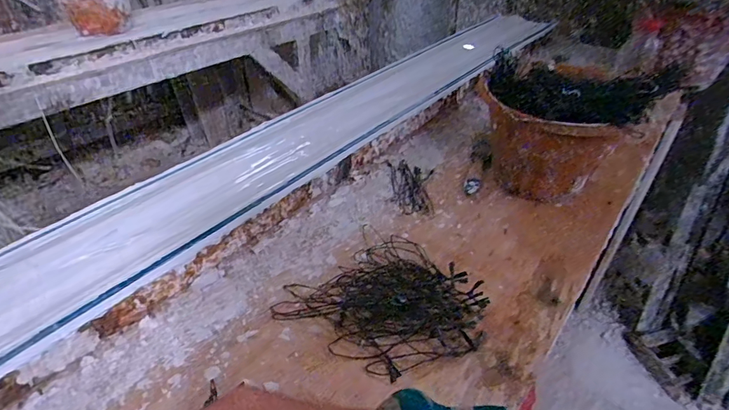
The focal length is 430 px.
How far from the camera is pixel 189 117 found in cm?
252.8

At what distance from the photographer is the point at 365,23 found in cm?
222.2

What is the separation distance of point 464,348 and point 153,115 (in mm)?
2464

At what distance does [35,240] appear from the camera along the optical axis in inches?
21.89

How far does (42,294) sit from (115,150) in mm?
2176

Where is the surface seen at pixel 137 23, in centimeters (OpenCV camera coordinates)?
(-72.3, -58.0, 138.5)

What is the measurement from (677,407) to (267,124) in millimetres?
1397

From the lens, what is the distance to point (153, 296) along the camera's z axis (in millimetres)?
523

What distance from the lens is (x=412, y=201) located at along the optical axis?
0.710m

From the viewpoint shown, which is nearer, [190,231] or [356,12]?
[190,231]

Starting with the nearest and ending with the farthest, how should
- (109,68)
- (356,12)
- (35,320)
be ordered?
(35,320)
(109,68)
(356,12)

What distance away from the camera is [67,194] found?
2207 millimetres

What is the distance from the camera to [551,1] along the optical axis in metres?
1.438

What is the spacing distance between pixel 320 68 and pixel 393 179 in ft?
6.107

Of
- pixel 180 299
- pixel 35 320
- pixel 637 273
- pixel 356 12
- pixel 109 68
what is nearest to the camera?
pixel 35 320

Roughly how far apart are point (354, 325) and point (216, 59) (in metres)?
1.343

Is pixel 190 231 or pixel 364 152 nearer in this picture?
pixel 190 231

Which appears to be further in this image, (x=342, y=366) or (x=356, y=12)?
(x=356, y=12)

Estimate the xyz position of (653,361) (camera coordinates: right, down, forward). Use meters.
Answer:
(0.885, 0.480, 1.306)

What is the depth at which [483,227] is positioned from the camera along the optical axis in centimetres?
67.1

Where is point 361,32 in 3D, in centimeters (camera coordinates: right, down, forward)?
(-1.2, -89.4, 223.8)

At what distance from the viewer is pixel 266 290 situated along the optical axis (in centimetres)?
56.0

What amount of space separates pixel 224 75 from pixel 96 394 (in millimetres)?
2196
